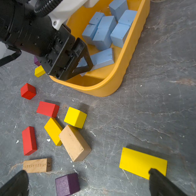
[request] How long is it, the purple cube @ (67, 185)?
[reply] Estimated 4.0 cm.
